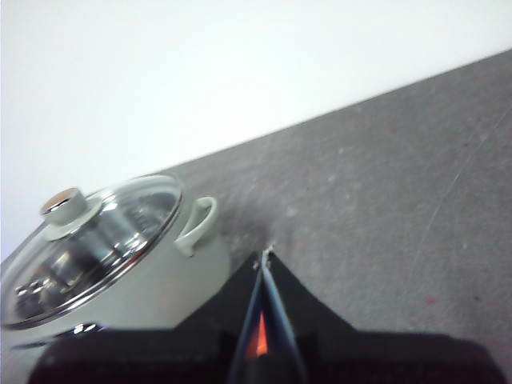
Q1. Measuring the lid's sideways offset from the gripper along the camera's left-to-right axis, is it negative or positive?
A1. Negative

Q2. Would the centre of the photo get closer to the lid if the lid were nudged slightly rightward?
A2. Yes

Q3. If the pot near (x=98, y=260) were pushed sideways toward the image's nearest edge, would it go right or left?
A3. Left

